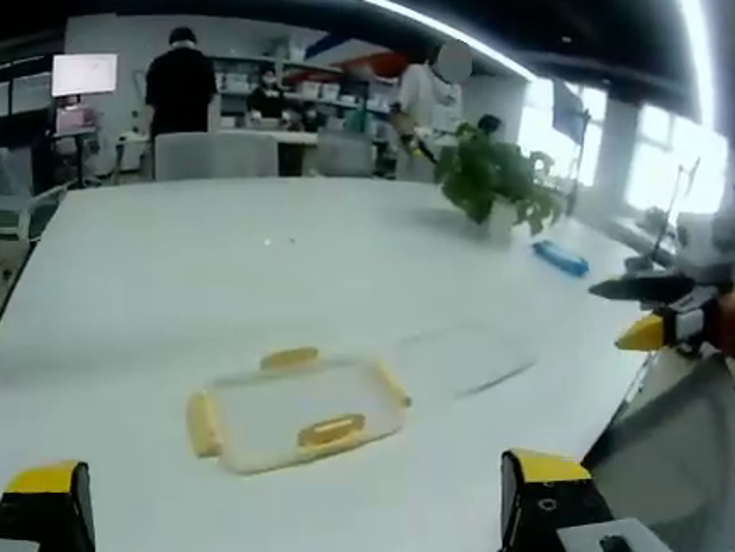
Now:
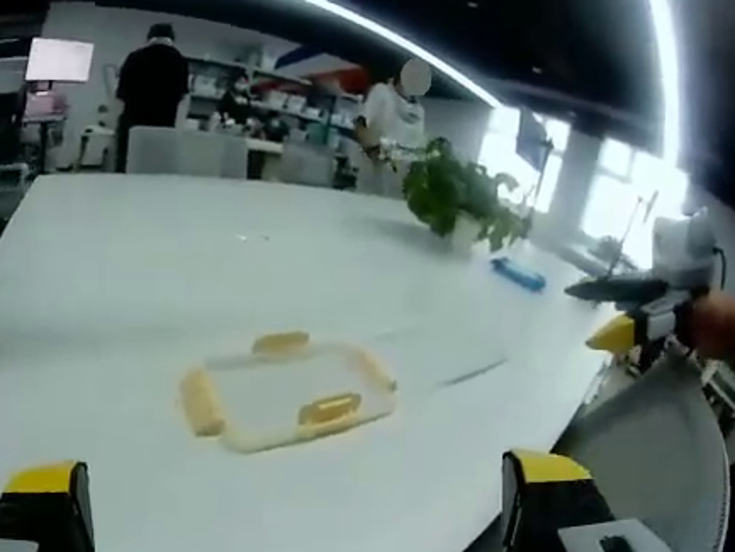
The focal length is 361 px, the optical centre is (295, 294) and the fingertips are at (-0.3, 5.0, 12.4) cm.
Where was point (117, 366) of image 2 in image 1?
[129, 387]
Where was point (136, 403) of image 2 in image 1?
[144, 424]
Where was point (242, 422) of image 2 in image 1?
[241, 445]
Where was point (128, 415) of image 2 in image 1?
[135, 436]
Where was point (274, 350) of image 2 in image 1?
[282, 366]
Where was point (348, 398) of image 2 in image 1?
[349, 420]
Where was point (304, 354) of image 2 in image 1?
[315, 368]
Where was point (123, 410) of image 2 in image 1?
[131, 430]
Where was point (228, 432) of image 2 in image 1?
[227, 454]
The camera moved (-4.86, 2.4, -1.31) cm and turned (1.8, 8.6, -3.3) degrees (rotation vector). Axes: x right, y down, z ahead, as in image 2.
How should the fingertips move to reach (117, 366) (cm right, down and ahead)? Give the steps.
Match in image 1: (129, 387)
Lens distortion: large, but it has little effect on this depth
With the camera's turn undone = (129, 387) rotated by (-1.8, -8.6, 3.3) degrees = (50, 396)
Parallax in x = 50 - 117 = -67 px
Pixels from centre = 50 - 295 = -245 px
Depth = (focal length * move right - pixels from centre * move ahead) / parallax = (361 * (-4.86) - (-245) * (-1.31)) / (-67) = (-1754.46 - 320.95) / (-67) = -2075.41 / (-67) = 31.0 cm
Right of the camera ≈ -17.1 cm
Down from the camera ≈ 6.9 cm
Offset = (right, down, depth) - fingertips = (-17.1, 6.9, 31.0) - (-0.3, 5.0, 12.4) = (-16.8, 1.9, 18.6) cm
Between the fingers? no
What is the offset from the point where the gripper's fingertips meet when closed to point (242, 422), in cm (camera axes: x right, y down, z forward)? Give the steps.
Match in image 1: (241, 445)
Lens distortion: small
With the camera's turn undone = (241, 445) rotated by (-1.8, -8.6, 3.3) degrees = (173, 459)
Parallax in x = 173 - 242 = -69 px
Pixels from centre = 173 - 295 = -122 px
Depth = (focal length * move right - pixels from centre * move ahead) / parallax = (361 * (-4.86) - (-122) * (-1.31)) / (-69) = (-1754.46 - 159.82) / (-69) = -1914.28 / (-69) = 27.7 cm
Right of the camera ≈ -4.3 cm
Down from the camera ≈ 10.4 cm
Offset = (right, down, depth) - fingertips = (-4.3, 10.4, 27.7) - (-0.3, 5.0, 12.4) = (-4.0, 5.4, 15.3) cm
Between the fingers? no
